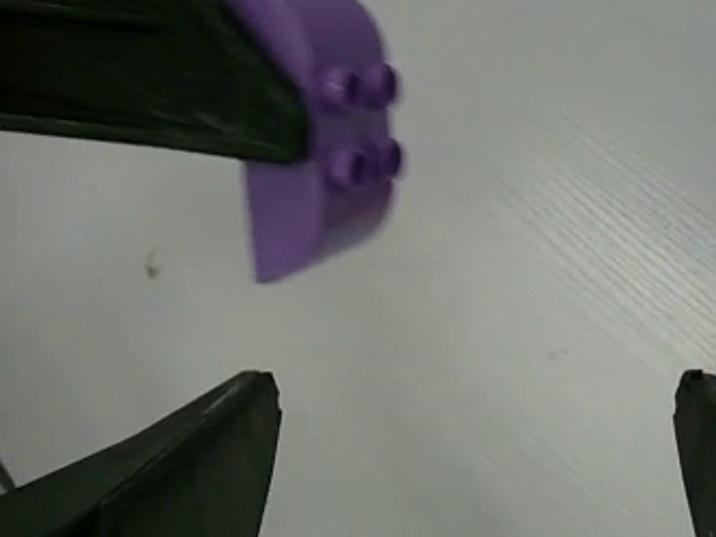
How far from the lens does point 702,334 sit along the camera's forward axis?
0.383 m

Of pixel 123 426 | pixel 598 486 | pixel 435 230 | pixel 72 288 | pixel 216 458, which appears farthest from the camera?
pixel 72 288

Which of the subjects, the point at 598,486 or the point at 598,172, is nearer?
the point at 598,486

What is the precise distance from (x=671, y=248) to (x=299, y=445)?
21.4 centimetres

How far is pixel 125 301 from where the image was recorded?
1.720ft

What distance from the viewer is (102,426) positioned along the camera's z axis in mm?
499

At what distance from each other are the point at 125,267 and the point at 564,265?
0.268 meters

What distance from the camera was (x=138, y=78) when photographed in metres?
0.172

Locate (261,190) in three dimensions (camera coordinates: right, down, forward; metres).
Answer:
(-0.019, -0.016, 0.177)

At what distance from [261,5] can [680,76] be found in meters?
0.330

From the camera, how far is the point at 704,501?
0.407 feet

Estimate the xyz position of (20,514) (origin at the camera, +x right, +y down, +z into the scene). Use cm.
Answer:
(-3.4, 2.5, 9.0)

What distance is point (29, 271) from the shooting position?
0.563 m

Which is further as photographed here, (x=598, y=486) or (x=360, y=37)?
(x=598, y=486)

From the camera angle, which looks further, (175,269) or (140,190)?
(140,190)

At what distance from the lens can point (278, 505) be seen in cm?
43.8

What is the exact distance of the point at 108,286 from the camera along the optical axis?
53.4 centimetres

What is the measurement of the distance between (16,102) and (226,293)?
1.056 feet

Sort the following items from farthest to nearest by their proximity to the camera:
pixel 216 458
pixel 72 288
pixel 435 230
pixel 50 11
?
pixel 72 288, pixel 435 230, pixel 50 11, pixel 216 458

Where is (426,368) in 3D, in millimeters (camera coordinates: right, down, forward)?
(36, 51, 432)

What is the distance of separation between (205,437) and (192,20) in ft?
0.277

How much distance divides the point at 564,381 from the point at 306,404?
0.448ft

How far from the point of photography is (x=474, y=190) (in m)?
0.459
